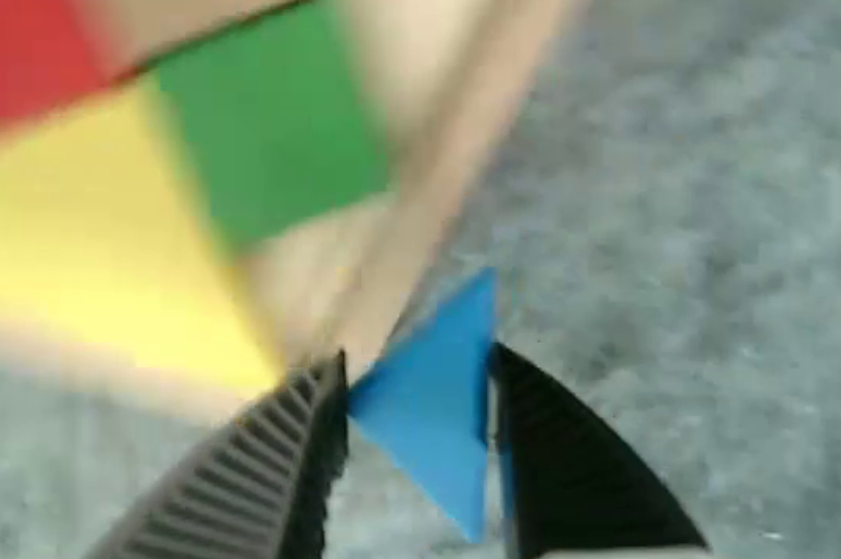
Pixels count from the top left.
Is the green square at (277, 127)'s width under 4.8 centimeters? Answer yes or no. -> yes
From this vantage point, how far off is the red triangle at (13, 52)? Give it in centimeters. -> 9.7 centimeters or so.
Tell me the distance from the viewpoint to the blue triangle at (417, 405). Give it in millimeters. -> Close to 118 millimeters.
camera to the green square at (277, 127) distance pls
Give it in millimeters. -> It's 111 millimeters away.
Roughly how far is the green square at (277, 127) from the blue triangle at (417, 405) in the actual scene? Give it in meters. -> About 0.050 meters.
